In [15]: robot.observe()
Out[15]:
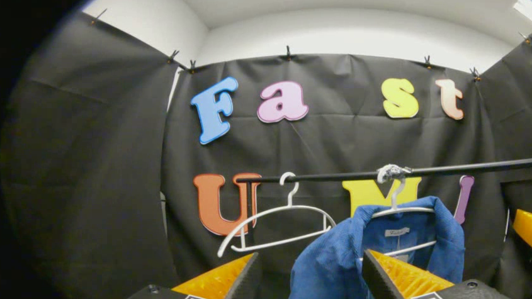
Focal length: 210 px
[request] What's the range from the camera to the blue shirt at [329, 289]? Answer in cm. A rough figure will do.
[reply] Roughly 23 centimetres.
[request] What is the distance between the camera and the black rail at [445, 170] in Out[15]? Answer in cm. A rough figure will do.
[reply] Roughly 23 centimetres.
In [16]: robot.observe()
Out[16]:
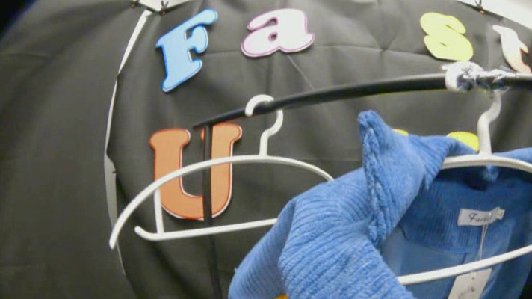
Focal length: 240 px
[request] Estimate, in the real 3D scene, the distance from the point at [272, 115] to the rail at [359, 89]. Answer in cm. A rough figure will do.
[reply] Roughly 41 centimetres.
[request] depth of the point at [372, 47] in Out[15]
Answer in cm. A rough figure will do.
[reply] Roughly 126 centimetres.
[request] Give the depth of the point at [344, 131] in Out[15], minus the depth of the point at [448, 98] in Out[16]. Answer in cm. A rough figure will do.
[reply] 25 centimetres.
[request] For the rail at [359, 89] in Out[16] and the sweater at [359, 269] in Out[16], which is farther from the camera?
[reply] The rail.
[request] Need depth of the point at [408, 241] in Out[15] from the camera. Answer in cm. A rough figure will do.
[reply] Roughly 27 centimetres.
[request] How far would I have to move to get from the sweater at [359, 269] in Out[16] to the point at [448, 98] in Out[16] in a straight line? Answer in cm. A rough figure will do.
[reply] Roughly 67 centimetres.
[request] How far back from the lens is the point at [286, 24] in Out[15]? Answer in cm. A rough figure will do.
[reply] Roughly 163 centimetres.
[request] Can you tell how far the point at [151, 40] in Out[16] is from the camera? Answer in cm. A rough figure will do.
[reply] Roughly 75 centimetres.
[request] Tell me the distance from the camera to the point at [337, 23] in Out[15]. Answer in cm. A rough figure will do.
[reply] Roughly 149 centimetres.
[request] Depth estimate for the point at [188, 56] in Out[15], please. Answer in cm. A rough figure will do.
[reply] Roughly 169 centimetres.
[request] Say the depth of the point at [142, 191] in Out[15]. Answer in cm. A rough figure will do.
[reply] Roughly 70 centimetres.
